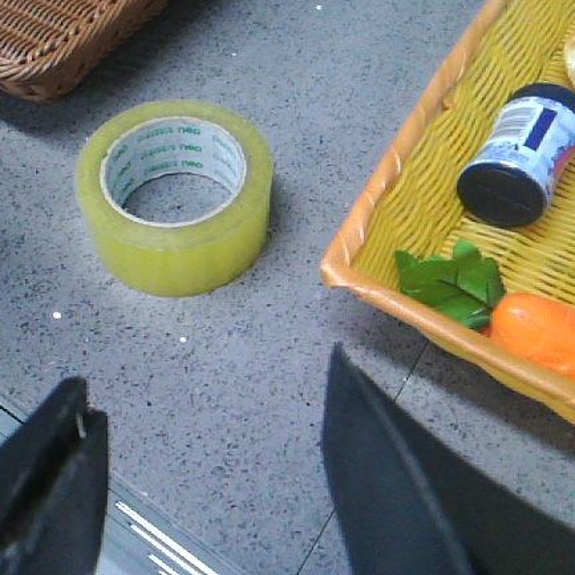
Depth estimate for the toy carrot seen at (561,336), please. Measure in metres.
0.294 m
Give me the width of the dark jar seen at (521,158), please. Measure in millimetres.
42 mm
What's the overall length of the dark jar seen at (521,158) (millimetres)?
88 mm
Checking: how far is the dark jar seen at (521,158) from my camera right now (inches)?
13.5 in
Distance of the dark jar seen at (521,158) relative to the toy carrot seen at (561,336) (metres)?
0.099 m
